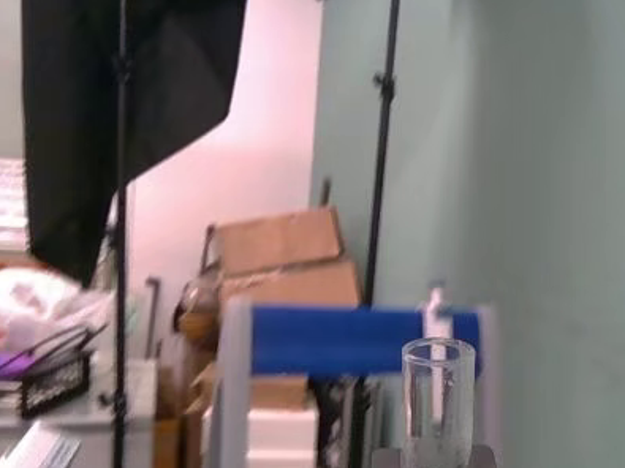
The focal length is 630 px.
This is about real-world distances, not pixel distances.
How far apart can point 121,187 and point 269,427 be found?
34.11 inches

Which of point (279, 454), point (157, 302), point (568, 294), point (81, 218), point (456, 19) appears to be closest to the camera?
point (568, 294)

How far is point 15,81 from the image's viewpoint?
2.671 m

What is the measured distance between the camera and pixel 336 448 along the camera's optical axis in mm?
1745

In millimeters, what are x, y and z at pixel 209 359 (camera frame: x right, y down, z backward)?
(-346, 431, -2185)

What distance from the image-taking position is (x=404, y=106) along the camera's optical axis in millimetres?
1795

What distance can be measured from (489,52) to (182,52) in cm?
64.1

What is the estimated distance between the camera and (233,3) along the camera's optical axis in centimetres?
128.7

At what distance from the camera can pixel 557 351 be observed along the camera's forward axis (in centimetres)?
103.5

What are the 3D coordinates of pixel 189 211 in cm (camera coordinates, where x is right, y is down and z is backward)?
(-50.6, -9.4, -269.5)

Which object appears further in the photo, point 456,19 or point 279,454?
point 279,454

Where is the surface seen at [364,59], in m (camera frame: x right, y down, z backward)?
(0.186, -0.614, -2.195)

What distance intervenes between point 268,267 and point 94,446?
76.1cm

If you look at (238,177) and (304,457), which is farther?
(238,177)

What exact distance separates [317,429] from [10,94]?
1850 mm

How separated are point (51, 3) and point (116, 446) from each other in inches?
30.19

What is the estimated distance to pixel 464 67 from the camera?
144.5cm

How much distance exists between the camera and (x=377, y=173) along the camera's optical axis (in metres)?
1.172

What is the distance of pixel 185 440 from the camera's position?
2.108m

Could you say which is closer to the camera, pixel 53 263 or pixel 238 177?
pixel 53 263

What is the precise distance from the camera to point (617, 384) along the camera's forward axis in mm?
891

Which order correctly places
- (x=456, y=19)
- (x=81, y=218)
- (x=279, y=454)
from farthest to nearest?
(x=279, y=454) > (x=456, y=19) > (x=81, y=218)

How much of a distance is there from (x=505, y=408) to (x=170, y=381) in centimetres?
163.6
